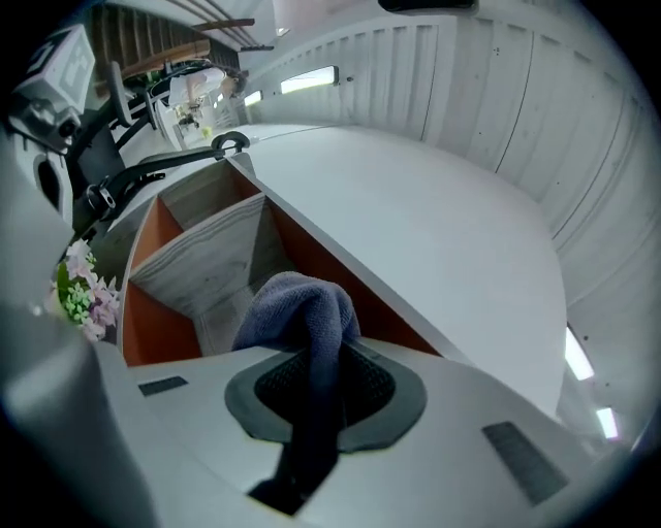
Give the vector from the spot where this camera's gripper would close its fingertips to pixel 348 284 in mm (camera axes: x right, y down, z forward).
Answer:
(21, -33, 15)

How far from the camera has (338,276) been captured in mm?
131

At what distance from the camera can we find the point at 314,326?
0.081 m

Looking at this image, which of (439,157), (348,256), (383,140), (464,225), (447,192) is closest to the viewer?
(348,256)

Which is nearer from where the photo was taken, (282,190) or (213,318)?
(213,318)

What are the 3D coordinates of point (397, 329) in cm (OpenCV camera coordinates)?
(4.5, 4.8, 9.7)

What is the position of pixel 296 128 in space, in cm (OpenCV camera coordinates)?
(-38.1, -148.0, 144.2)

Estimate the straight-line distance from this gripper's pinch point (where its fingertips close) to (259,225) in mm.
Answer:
164

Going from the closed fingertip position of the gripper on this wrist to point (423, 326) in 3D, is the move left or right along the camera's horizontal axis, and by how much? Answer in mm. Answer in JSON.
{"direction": "right", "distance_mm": 63}

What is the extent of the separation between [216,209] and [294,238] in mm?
392

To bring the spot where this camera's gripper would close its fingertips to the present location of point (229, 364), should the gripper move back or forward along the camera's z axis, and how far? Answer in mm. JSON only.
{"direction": "back", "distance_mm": 53}

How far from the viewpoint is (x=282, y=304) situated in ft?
0.293

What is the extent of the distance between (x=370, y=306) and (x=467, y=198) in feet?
2.113

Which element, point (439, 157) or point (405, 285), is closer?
point (405, 285)

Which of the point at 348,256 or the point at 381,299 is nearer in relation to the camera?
the point at 381,299

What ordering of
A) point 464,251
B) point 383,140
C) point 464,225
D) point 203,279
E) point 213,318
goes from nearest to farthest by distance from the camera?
point 203,279 < point 213,318 < point 464,251 < point 464,225 < point 383,140

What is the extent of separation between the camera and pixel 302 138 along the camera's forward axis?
3.389 feet

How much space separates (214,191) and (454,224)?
0.667 m

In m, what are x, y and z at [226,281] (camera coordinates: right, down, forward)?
(-0.162, 0.034, 0.216)

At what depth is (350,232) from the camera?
33.2 centimetres

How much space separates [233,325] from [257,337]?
6.69 inches

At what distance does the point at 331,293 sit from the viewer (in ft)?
0.295

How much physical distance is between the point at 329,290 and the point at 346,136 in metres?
1.368

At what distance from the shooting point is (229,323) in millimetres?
211

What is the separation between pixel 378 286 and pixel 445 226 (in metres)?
0.374

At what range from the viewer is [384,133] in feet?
3.967

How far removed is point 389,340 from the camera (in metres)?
0.117
